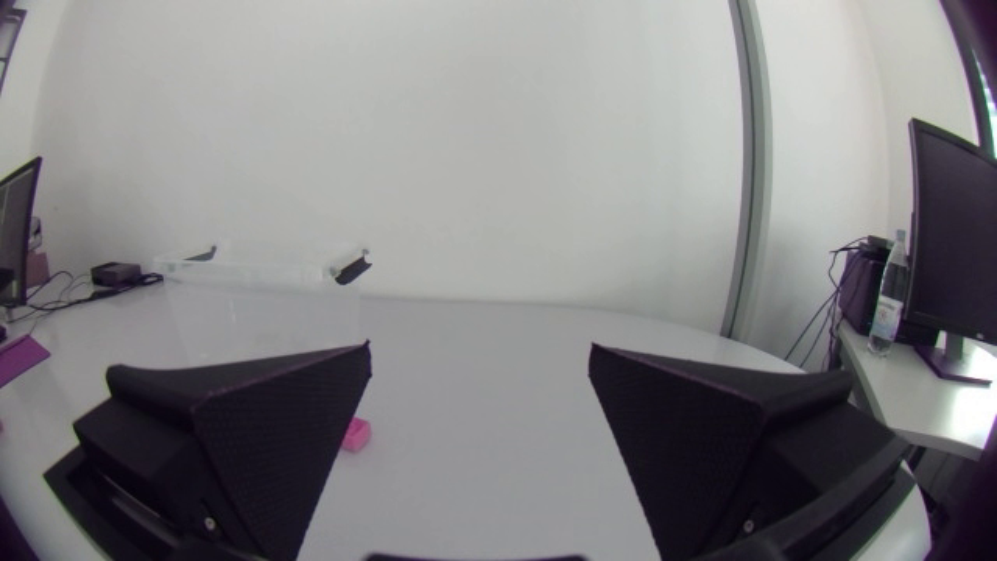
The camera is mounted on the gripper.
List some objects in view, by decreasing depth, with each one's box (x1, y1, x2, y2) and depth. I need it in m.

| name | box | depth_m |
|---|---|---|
| clear plastic box | [154, 242, 368, 365] | 0.335 |
| pink block | [341, 418, 371, 452] | 0.306 |

